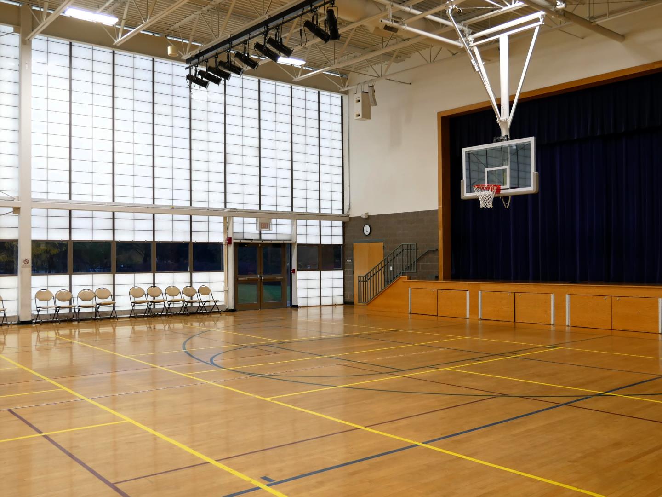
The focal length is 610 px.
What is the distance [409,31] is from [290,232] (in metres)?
8.25

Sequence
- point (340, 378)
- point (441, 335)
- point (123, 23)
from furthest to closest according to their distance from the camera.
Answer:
point (123, 23) > point (441, 335) > point (340, 378)

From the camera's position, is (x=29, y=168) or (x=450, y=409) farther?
(x=29, y=168)

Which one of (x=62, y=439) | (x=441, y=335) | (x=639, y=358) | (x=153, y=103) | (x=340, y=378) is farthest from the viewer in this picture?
(x=153, y=103)

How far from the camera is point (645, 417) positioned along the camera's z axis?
18.6 feet

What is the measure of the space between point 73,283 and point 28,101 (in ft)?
15.6

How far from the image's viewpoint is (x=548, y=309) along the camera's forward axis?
14.1 metres

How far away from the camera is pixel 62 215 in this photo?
16408 millimetres

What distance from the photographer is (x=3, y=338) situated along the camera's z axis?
41.9 ft

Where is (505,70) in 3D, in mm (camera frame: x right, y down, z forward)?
(3601, -3685, 12541)

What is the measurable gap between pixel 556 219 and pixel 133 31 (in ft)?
38.2

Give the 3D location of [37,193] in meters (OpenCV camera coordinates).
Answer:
(-7.51, -1.41, 15.96)

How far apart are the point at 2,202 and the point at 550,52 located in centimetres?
1419

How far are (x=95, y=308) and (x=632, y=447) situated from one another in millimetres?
14674

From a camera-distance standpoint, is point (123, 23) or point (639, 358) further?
point (123, 23)

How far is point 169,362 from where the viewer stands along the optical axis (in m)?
9.36

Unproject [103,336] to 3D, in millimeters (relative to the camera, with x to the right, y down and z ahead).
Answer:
(-4739, 1829, 12962)

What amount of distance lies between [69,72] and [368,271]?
10.6 metres

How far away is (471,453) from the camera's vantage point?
469cm

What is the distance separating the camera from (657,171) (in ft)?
47.3

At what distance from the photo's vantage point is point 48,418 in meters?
6.05

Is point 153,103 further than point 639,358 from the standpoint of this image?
Yes

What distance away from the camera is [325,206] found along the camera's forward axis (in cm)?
2136
